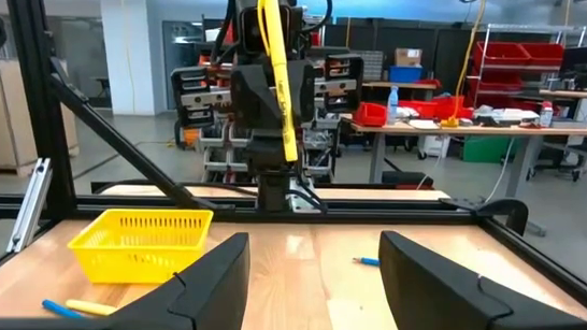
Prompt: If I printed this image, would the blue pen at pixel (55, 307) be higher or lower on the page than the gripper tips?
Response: Lower

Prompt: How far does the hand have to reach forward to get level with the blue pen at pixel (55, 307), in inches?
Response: Roughly 7.9 inches

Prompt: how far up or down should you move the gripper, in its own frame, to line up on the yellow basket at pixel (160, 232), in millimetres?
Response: 186 millimetres down

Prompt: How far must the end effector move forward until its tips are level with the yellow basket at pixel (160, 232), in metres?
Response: Roughly 0.352 metres

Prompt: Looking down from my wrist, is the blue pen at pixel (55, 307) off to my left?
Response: Yes

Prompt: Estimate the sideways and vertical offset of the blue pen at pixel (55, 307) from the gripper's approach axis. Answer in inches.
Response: 9.9 inches to the left; 7.7 inches down

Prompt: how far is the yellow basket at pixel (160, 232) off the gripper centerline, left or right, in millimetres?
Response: 187 millimetres to the left

